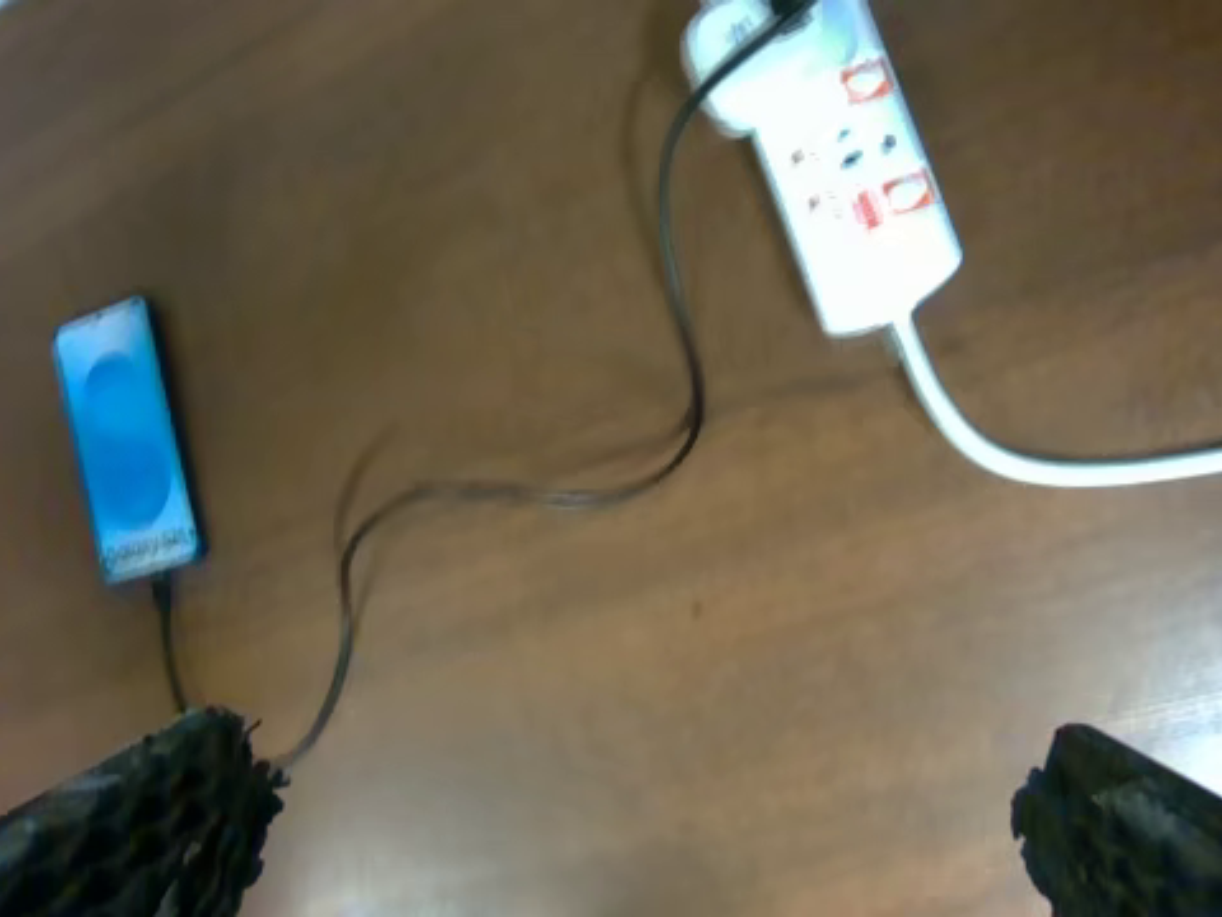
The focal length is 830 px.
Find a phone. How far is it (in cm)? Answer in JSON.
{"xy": [146, 538], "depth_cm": 49.1}
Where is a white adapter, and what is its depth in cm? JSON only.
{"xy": [808, 98], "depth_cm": 37.6}
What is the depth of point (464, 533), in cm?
45.0
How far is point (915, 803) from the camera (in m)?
0.393
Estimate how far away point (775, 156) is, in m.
0.388
